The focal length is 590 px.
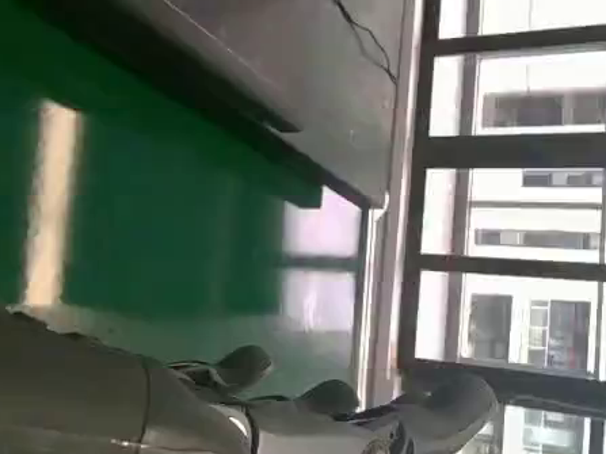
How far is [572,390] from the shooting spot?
2.554 meters

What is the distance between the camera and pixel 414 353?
10.075 feet

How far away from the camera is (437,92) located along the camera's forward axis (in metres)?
3.243

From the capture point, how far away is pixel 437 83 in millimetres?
3251

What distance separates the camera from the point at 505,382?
2682 millimetres
